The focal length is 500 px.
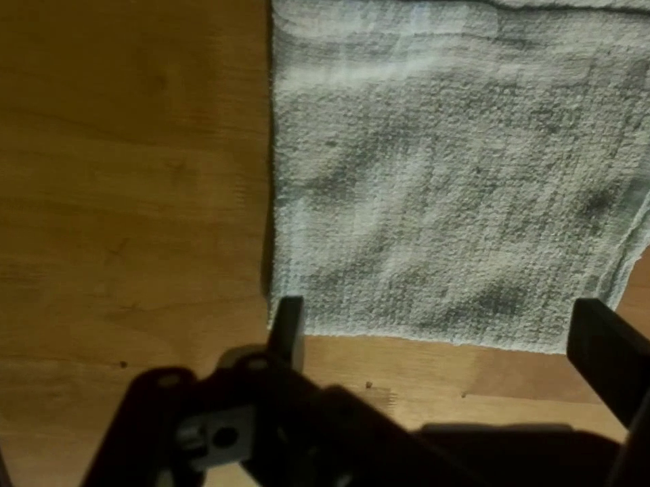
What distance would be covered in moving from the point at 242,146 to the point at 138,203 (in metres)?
0.066

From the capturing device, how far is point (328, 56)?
210 mm

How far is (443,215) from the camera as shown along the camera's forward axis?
25.9cm

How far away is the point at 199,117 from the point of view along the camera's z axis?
9.64 inches

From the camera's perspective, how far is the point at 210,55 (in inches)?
9.06

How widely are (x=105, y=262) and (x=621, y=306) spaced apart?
0.308 metres

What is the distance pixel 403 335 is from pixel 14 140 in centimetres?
23.2

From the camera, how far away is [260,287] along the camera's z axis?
296 millimetres

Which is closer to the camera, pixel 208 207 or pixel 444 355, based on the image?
pixel 208 207

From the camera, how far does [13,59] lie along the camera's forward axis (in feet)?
0.766

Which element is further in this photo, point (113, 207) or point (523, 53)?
point (113, 207)

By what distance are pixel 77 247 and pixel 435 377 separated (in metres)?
0.236

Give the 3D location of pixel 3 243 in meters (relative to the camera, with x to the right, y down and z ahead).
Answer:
(-0.178, 0.000, 0.284)

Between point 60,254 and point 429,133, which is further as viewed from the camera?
point 60,254

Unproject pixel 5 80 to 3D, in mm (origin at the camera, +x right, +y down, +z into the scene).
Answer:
(-148, -76, 238)

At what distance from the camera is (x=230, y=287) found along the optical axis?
11.67 inches

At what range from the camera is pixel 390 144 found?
0.238 m

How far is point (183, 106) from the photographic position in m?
0.242

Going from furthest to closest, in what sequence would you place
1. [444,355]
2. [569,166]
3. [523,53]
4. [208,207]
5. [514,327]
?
1. [444,355]
2. [514,327]
3. [208,207]
4. [569,166]
5. [523,53]

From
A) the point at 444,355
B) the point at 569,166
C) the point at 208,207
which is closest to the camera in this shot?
the point at 569,166

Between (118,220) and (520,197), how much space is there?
0.704 feet

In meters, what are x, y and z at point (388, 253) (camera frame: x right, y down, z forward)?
(0.035, 0.005, 0.272)

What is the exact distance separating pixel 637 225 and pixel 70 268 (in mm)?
315
